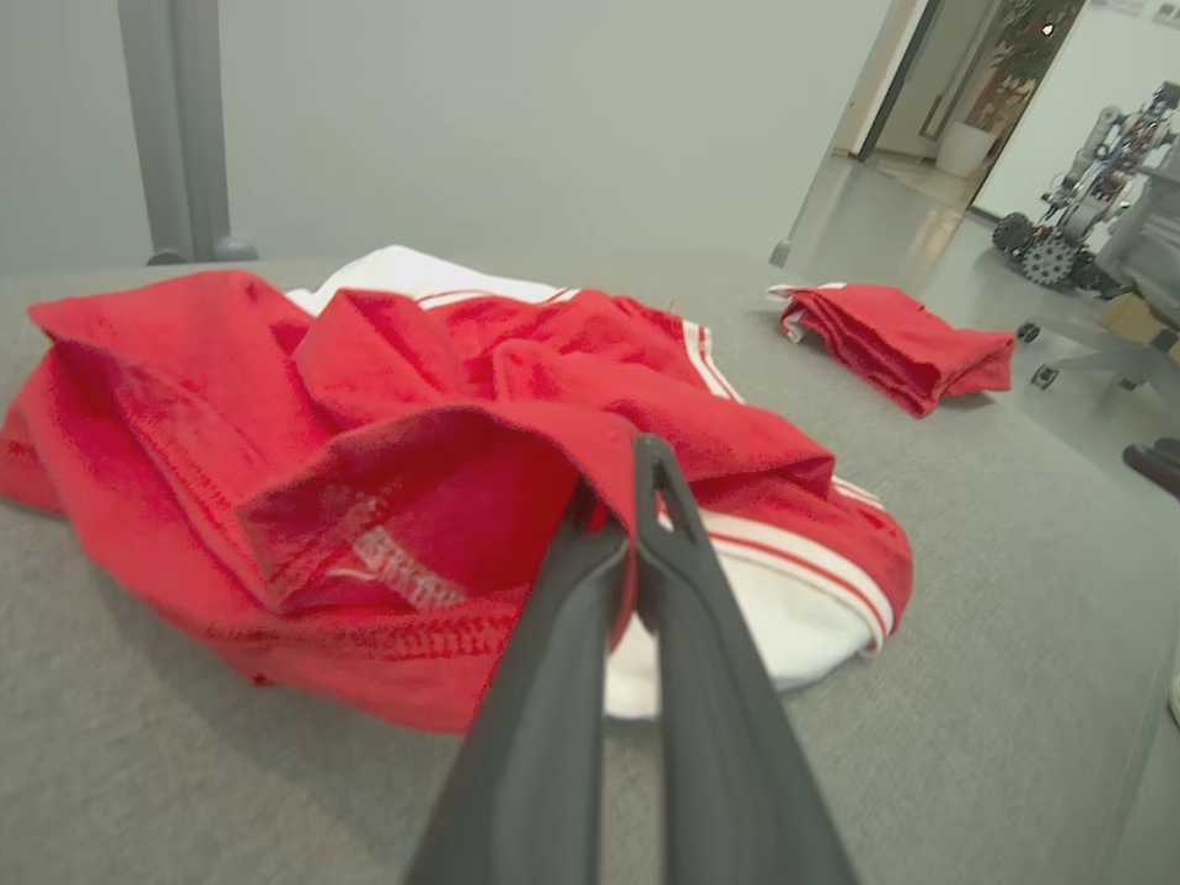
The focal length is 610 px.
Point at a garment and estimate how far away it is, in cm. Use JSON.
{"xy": [924, 360], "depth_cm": 37.9}
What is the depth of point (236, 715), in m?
0.142
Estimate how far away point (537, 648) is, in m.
0.068
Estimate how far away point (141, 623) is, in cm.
15.0
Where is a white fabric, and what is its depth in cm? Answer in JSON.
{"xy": [810, 622], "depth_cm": 19.7}
